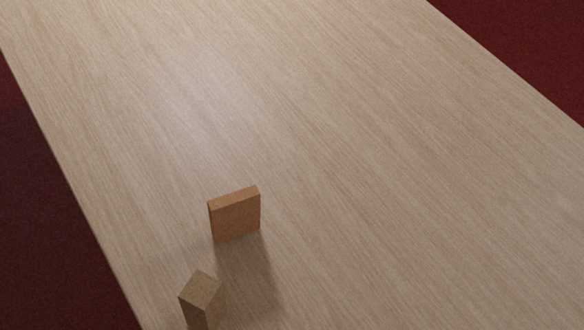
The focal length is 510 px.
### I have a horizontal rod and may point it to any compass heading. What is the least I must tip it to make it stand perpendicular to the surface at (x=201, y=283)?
Roughly 90°

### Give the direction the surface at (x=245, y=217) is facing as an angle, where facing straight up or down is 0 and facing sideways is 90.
Roughly 90°

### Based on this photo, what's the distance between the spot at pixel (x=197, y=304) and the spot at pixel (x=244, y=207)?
Roughly 14.9 cm

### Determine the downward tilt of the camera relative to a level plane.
Roughly 55°

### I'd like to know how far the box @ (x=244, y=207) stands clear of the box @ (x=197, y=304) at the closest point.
Roughly 8.0 cm

